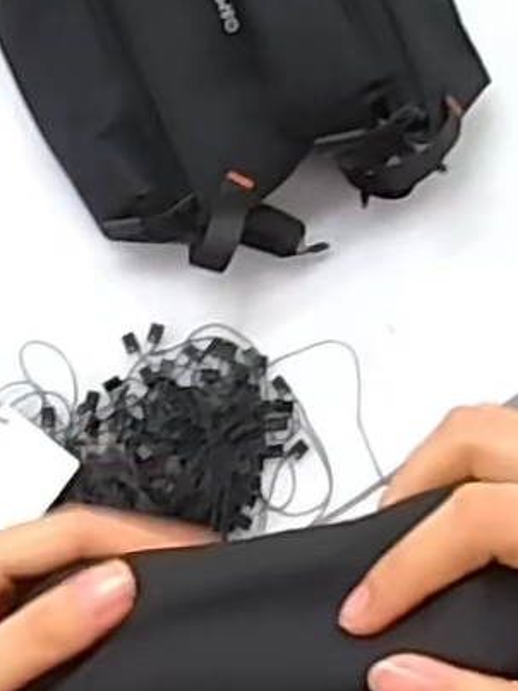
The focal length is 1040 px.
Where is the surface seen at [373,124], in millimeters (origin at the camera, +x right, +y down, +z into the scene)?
(54, -106, 493)

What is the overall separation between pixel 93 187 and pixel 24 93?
65 millimetres

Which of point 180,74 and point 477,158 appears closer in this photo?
point 180,74

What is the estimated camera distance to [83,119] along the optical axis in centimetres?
50.3

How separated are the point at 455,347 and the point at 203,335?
135mm

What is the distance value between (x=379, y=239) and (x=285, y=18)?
0.134 m

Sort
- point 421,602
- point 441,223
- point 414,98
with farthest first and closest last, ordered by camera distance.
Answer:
point 441,223, point 414,98, point 421,602

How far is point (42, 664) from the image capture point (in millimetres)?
292

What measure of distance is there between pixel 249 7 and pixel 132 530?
0.905 ft

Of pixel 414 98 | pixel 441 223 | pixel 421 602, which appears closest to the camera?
pixel 421 602

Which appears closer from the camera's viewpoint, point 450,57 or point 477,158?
point 450,57

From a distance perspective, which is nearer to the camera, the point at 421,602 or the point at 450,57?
the point at 421,602

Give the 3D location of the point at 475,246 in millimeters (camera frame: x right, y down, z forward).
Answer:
(117, -55, 571)

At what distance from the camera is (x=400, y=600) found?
25.7 cm

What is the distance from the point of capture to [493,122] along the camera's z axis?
58.5 centimetres

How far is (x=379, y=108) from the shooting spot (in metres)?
0.494

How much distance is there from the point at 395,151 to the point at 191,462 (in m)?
0.186

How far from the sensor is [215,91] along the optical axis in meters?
0.507

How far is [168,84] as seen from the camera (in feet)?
1.651

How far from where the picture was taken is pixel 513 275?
0.572 m

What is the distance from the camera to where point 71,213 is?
1.767 ft

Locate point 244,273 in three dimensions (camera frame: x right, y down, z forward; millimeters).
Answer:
(-8, -39, 553)

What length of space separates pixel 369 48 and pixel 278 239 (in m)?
0.108
